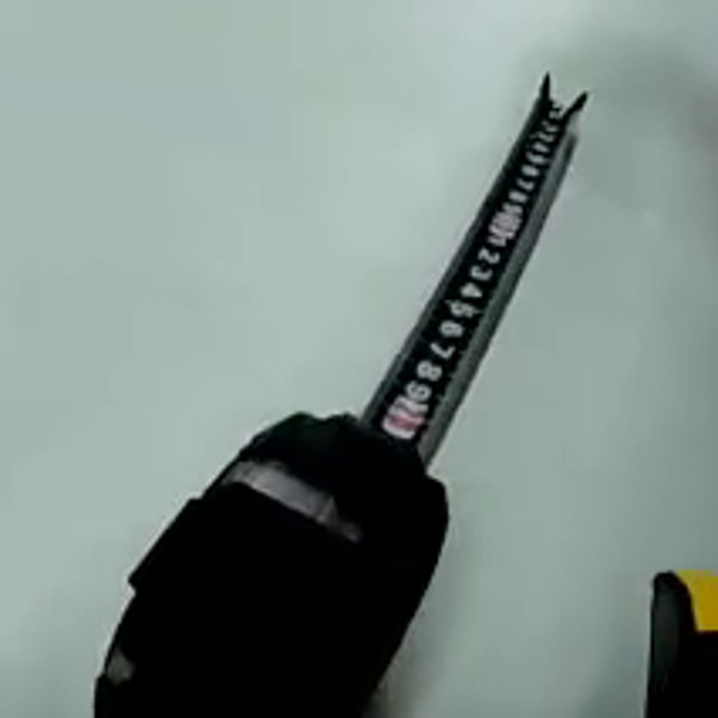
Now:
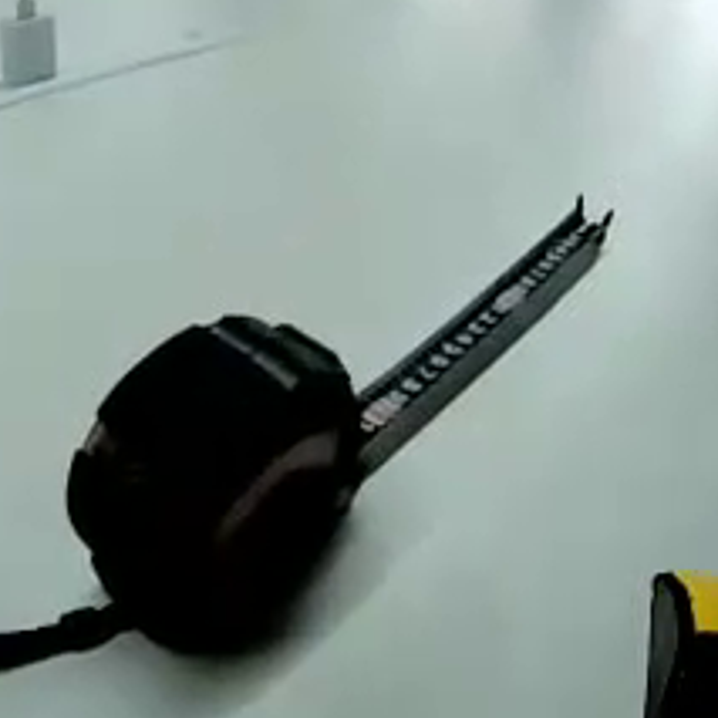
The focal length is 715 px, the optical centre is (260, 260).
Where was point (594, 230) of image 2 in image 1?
[568, 117]
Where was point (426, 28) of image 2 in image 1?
out of view
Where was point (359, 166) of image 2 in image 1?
[263, 52]
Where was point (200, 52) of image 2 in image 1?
out of view
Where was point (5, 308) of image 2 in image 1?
out of view
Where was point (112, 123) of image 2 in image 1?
out of view
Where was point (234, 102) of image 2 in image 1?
out of view
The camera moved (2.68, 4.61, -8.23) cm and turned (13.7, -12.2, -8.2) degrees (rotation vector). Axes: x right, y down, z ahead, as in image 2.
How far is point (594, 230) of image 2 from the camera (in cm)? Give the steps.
Same point in image 1: (568, 117)
Lens distortion: too large to triangulate
Depth ≈ 37.5 cm
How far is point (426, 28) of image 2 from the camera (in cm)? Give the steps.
Same point in image 1: out of view, so can't triangulate
Depth ≈ 75.3 cm
